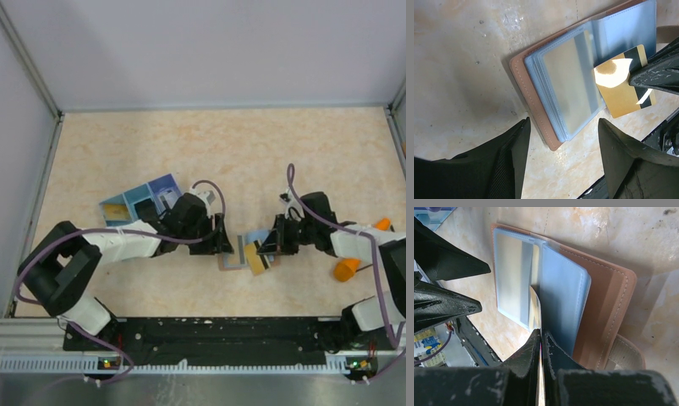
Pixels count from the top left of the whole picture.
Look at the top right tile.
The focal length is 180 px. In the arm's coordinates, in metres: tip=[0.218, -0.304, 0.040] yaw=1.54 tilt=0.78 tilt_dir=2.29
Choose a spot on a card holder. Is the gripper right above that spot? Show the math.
Card holder: at (524, 78)
Spot straight below the gripper: (552, 115)
Offset right in the image ≈ -0.022 m
Offset up in the image ≈ 0.035 m
Image right, in the arm's axes = (cos(yaw), sin(yaw)) = (cos(1.54), sin(1.54)) = (0.031, 1.000)
Image up, in the arm's axes = (-sin(yaw), cos(yaw)) = (-1.000, 0.031)
Move = offset right × image right + offset up × image up = -0.022 × (0.031, 1.000) + 0.035 × (-1.000, 0.031) = (-0.036, -0.021) m
Target = tip + move = (0.218, -0.304) + (-0.036, -0.021) = (0.182, -0.325) m
Length of the move = √((-0.036)² + (-0.021)²) = 0.042 m
Lined up (within 0.02 m)? 0.042 ≥ 0.02, so no
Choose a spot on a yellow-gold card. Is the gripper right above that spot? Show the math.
Yellow-gold card: at (623, 89)
Spot straight below the gripper: (552, 115)
Offset right in the image ≈ 0.081 m
Offset up in the image ≈ 0.013 m
Image right, in the arm's axes = (cos(yaw), sin(yaw)) = (cos(1.54), sin(1.54)) = (0.031, 1.000)
Image up, in the arm's axes = (-sin(yaw), cos(yaw)) = (-1.000, 0.031)
Move = offset right × image right + offset up × image up = 0.081 × (0.031, 1.000) + 0.013 × (-1.000, 0.031) = (-0.010, 0.081) m
Target = tip + move = (0.218, -0.304) + (-0.010, 0.081) = (0.208, -0.223) m
Length of the move = √((-0.010)² + 0.081²) = 0.082 m
Lined up (within 0.02 m)? 0.082 ≥ 0.02, so no
